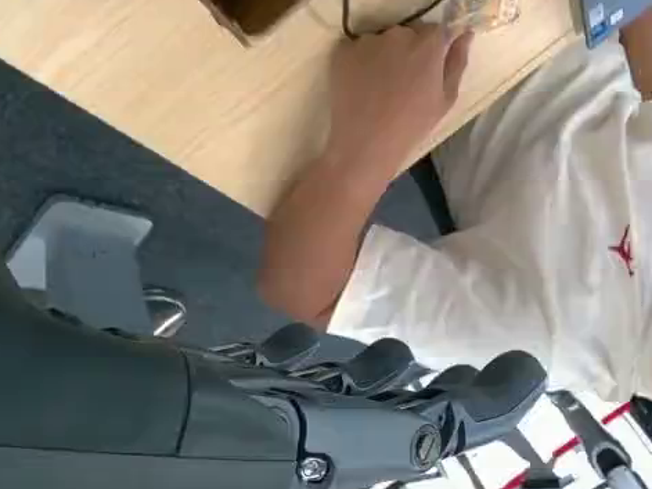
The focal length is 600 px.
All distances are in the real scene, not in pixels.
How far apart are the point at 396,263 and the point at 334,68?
217 mm

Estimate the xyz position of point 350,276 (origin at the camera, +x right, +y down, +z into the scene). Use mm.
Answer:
(26, 32, 598)

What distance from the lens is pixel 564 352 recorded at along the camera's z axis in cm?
66.0

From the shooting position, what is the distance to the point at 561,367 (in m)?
0.667

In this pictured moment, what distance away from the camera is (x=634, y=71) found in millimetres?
880

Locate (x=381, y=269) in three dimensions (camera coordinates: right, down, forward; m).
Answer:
(0.059, 0.026, 0.621)

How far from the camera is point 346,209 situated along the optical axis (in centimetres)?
53.5

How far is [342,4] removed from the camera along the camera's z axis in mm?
485

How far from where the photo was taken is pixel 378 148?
50.5cm

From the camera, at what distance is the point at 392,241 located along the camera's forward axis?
0.636m

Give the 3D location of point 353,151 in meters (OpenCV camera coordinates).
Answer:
(0.025, -0.079, 0.510)

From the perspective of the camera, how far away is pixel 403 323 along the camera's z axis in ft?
2.084

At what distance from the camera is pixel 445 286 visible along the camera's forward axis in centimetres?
65.0
